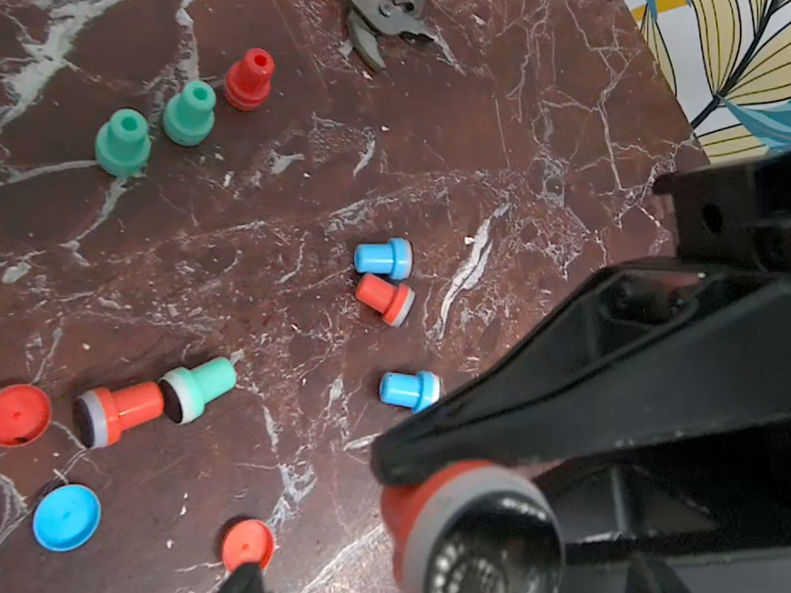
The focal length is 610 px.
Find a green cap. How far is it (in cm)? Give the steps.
Location: (125, 135)
Endpoints: (123, 109), (123, 177)
Apparent span = 177 − 109 = 68 px
Physical span ≈ 3.7 cm
Depth = focal length × physical span ÷ apparent span = 610 × 3.7 ÷ 68 = 33.2 cm
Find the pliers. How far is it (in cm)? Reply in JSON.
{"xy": [391, 14], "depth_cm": 47.2}
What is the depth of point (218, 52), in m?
0.399
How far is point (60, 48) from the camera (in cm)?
34.6
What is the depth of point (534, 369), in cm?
13.5
